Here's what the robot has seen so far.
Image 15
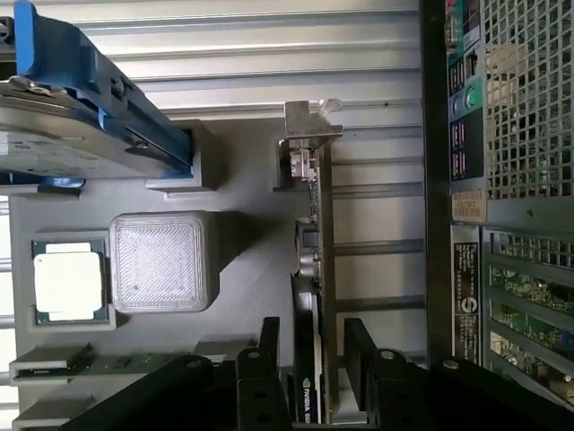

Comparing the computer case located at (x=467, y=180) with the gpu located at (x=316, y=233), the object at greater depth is the computer case.
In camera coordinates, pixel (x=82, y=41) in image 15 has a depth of 8.8 centimeters.
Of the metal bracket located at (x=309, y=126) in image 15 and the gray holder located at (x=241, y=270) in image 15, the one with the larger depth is the gray holder.
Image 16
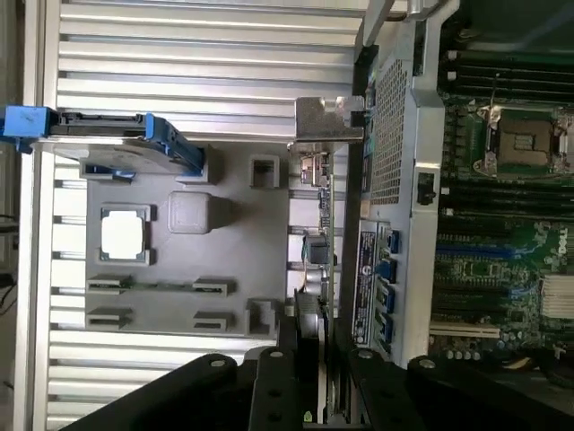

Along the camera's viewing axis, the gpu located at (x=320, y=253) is 14.8 centimeters out.
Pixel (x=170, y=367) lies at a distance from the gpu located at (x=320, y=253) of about 31.5 centimeters.
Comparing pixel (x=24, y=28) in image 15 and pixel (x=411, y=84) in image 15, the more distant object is pixel (x=411, y=84) in image 15.
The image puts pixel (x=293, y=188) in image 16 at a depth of 38.5 centimeters.
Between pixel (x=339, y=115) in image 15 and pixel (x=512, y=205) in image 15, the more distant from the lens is pixel (x=339, y=115) in image 15.
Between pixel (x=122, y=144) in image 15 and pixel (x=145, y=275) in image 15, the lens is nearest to pixel (x=145, y=275) in image 15.
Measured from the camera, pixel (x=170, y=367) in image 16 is 38.8 centimeters away.
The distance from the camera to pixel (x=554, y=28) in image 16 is 31.8 centimeters.
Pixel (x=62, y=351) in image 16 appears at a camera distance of 38.9 centimeters.
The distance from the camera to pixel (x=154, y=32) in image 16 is 38.4 centimeters.
